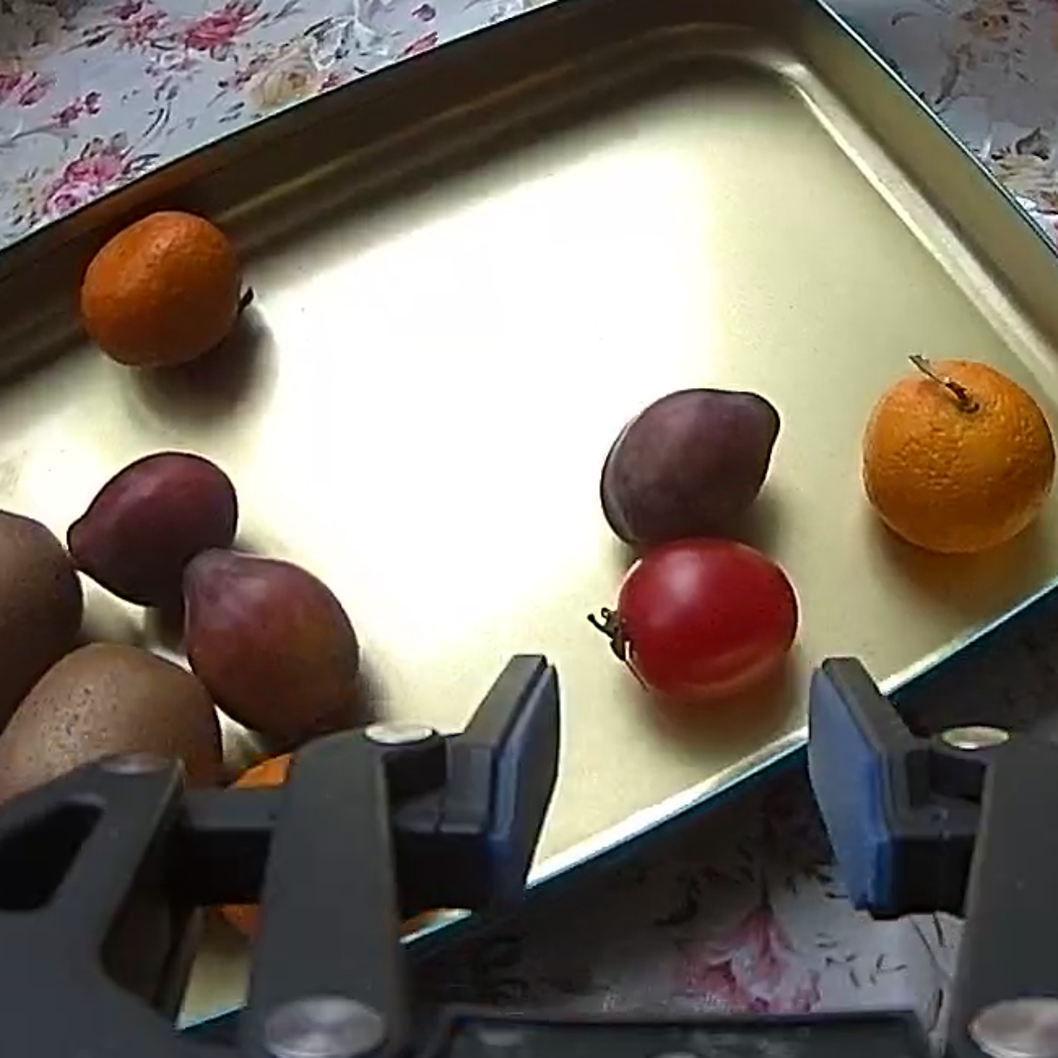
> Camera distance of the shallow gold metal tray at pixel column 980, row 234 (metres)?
That's 0.299 m.
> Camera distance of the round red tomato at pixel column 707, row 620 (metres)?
That's 0.237 m.
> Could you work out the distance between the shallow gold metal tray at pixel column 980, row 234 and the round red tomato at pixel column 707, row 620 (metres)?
It comes to 0.126 m.
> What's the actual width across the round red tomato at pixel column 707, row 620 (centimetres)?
About 3.6 cm, judging by the image.
